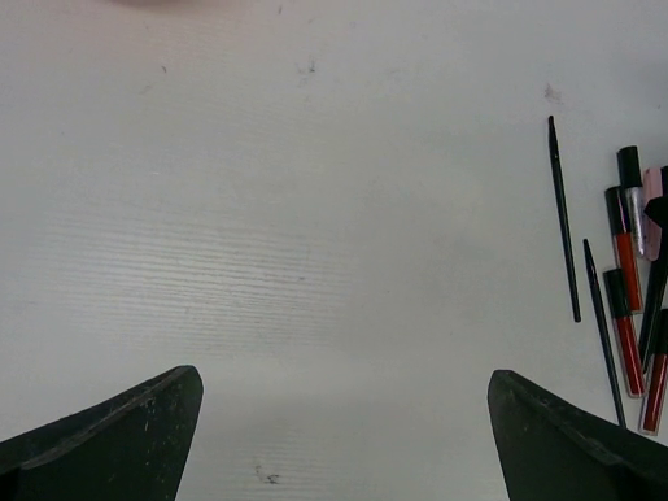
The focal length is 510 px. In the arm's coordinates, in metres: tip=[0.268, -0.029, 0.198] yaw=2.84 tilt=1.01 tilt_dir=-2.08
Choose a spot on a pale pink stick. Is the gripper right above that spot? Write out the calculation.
Pale pink stick: pixel (651, 181)
Going straight down, the gripper lands at: (268, 370)
Error right in the picture ≈ 0.306 m
Error up in the picture ≈ 0.154 m
Picture right, in the arm's axes = (cos(yaw), sin(yaw)) = (cos(2.84), sin(2.84)) = (-0.955, 0.297)
Picture up, in the arm's axes = (-sin(yaw), cos(yaw)) = (-0.297, -0.955)
Move = error right × picture right + error up × picture up = 0.306 × (-0.955, 0.297) + 0.154 × (-0.297, -0.955) = (-0.338, -0.056) m
Goal = tip + move = (0.268, -0.029) + (-0.338, -0.056) = (-0.070, -0.085) m
Distance to move = √((-0.338)² + (-0.056)²) = 0.343 m
Lined up (within 0.02 m)? 0.343 ≥ 0.02, so no
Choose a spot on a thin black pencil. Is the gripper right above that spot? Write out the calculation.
Thin black pencil: pixel (551, 123)
Going straight down, the gripper lands at: (268, 370)
Error right in the picture ≈ 0.214 m
Error up in the picture ≈ 0.191 m
Picture right, in the arm's axes = (cos(yaw), sin(yaw)) = (cos(2.84), sin(2.84)) = (-0.955, 0.297)
Picture up, in the arm's axes = (-sin(yaw), cos(yaw)) = (-0.297, -0.955)
Move = error right × picture right + error up × picture up = 0.214 × (-0.955, 0.297) + 0.191 × (-0.297, -0.955) = (-0.261, -0.119) m
Goal = tip + move = (0.268, -0.029) + (-0.261, -0.119) = (0.007, -0.148) m
Distance to move = √((-0.261)² + (-0.119)²) = 0.287 m
Lined up (within 0.02 m)? 0.287 ≥ 0.02, so no
